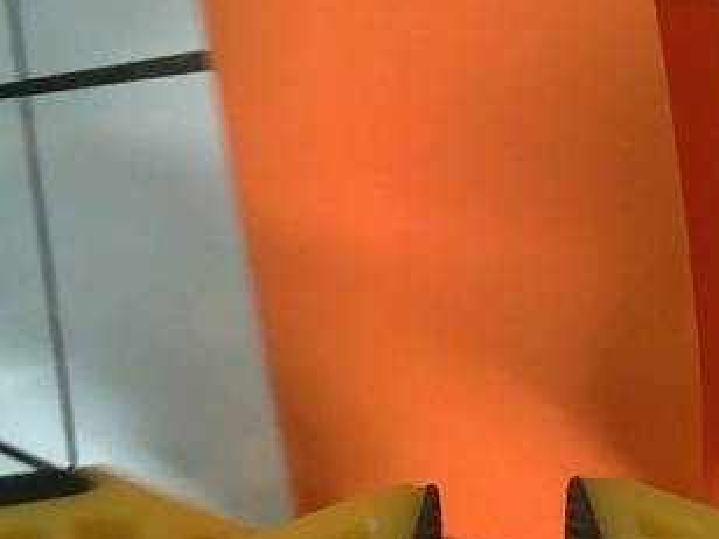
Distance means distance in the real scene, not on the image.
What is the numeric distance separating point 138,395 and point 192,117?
0.07 metres

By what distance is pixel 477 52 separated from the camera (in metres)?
0.12

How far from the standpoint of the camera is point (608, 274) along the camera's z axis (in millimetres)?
112

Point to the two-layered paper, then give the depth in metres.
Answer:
[440,159], 0.128 metres

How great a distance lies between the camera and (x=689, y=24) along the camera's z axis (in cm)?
10.3

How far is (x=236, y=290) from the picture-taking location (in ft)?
0.60

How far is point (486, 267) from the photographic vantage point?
12.7cm

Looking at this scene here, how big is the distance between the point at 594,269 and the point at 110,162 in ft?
0.42

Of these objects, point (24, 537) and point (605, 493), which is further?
point (24, 537)

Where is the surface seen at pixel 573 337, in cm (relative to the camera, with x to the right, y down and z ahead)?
(2.8, 0.9, 11.9)

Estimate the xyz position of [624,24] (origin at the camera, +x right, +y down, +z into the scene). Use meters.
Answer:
(0.031, -0.028, 0.102)

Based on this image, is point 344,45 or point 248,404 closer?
point 344,45

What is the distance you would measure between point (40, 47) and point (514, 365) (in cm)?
15.1

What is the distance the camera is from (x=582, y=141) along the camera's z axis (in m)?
0.11

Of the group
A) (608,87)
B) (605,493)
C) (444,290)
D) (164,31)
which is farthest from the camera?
(164,31)

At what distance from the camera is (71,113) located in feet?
0.72

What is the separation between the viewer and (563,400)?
0.12m

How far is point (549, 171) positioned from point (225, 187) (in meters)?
0.08
